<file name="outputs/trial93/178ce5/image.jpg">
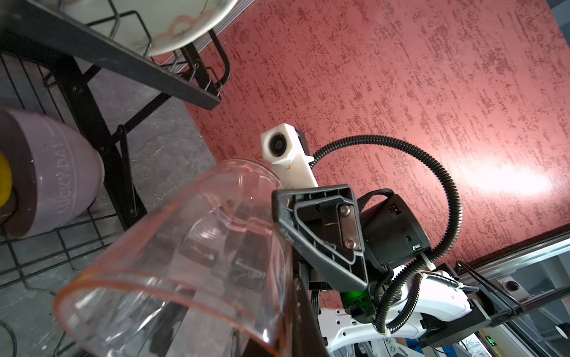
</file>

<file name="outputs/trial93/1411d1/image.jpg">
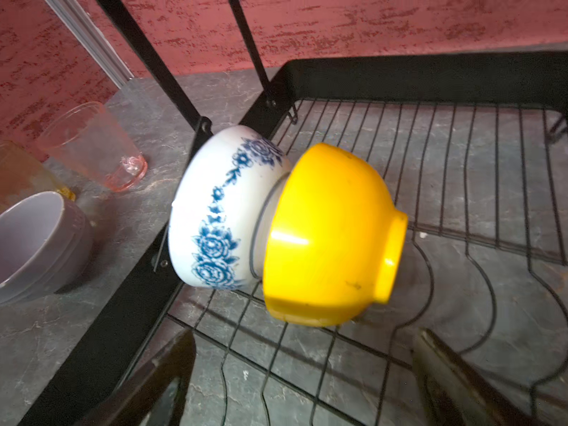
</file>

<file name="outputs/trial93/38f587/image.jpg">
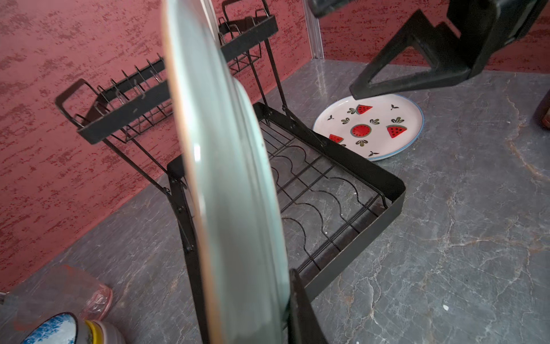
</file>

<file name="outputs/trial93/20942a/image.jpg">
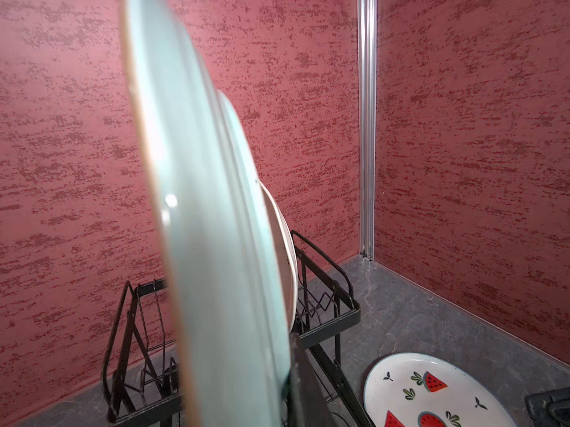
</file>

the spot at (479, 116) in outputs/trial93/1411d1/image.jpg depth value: 0.243 m
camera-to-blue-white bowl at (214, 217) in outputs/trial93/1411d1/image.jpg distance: 0.135 m
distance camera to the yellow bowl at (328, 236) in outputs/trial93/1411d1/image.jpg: 0.110 m
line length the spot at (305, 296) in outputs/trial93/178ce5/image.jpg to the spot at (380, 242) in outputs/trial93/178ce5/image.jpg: 0.148 m
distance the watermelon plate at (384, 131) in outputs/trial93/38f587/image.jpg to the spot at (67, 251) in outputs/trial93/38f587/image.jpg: 0.821 m
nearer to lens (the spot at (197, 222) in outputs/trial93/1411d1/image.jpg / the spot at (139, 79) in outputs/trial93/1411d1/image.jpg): The spot at (197, 222) in outputs/trial93/1411d1/image.jpg
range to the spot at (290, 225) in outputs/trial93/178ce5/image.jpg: 0.095 m
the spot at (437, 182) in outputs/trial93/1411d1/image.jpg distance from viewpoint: 0.219 m
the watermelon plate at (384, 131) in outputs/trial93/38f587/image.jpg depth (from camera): 0.383 m
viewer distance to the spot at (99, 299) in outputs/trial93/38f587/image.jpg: 0.340 m
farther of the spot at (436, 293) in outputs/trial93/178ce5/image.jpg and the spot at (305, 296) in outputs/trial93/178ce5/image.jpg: The spot at (436, 293) in outputs/trial93/178ce5/image.jpg
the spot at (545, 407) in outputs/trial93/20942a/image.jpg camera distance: 0.199 m
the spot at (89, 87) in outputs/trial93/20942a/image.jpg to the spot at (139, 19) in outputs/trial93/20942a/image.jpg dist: 0.467 m
